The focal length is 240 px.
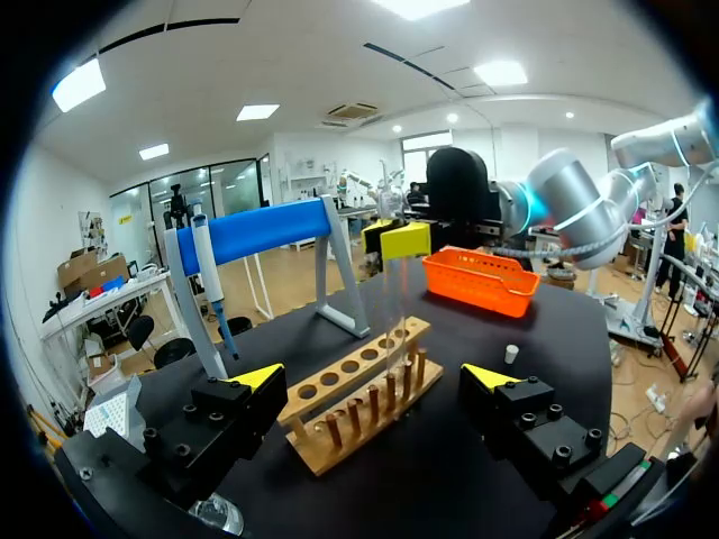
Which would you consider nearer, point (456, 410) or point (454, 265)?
point (456, 410)

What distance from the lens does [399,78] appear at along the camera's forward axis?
7.463 ft

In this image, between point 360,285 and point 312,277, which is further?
point 312,277

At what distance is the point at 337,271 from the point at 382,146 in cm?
430.8

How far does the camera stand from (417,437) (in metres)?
0.247

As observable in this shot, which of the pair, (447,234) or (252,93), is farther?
(252,93)

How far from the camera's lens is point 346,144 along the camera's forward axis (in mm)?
4971

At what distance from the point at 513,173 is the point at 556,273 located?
3.315 metres

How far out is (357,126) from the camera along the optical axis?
4.313 metres

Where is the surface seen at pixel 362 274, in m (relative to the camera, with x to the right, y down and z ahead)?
(-0.114, -0.084, 2.972)

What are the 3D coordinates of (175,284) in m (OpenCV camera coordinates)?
(-0.266, 0.004, 0.244)

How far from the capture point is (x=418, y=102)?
3.195 m

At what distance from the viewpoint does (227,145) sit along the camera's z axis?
3.922m

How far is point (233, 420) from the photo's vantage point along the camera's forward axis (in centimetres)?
5.6

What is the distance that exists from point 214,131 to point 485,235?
4.789 meters

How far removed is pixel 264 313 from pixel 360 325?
1954 millimetres

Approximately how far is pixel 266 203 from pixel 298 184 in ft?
5.013

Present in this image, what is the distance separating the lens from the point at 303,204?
15.23 inches

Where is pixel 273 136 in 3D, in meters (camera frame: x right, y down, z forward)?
(-1.999, -2.960, 3.918)

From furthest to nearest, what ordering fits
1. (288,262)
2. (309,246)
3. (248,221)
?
1. (309,246)
2. (288,262)
3. (248,221)

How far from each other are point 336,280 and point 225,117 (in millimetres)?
3184

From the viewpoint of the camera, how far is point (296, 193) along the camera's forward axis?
4.495 metres

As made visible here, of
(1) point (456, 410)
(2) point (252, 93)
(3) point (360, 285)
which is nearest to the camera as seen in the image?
(1) point (456, 410)
